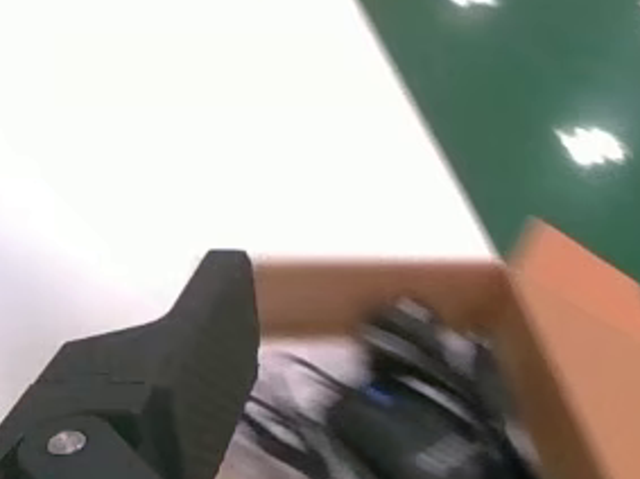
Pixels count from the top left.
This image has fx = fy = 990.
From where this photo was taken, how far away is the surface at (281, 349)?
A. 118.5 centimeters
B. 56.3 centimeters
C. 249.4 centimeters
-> B.
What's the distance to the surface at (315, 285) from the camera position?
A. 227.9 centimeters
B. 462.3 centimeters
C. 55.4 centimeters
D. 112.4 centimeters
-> C.
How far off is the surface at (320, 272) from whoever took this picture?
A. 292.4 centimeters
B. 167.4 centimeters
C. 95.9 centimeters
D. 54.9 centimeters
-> D.
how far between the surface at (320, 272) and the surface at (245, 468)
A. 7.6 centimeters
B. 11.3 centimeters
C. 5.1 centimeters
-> B.
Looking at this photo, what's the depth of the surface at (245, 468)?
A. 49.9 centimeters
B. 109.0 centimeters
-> A.
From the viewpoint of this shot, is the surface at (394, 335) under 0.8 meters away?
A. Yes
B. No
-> A.
